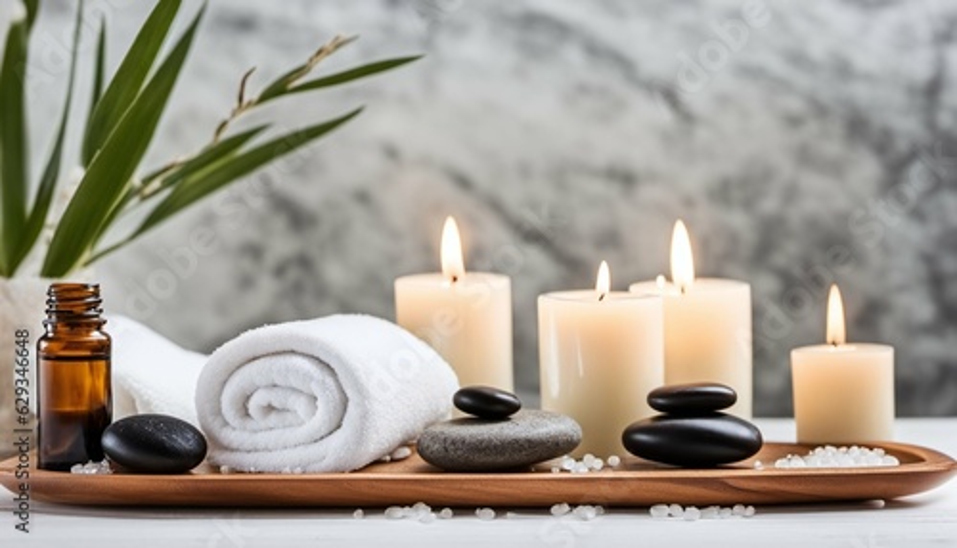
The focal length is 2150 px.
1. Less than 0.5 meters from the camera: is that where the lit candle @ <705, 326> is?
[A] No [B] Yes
[A] No
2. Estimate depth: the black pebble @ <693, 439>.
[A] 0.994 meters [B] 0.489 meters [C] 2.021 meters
[A] 0.994 meters
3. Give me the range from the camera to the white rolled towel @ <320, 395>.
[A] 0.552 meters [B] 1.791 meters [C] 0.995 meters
[C] 0.995 meters
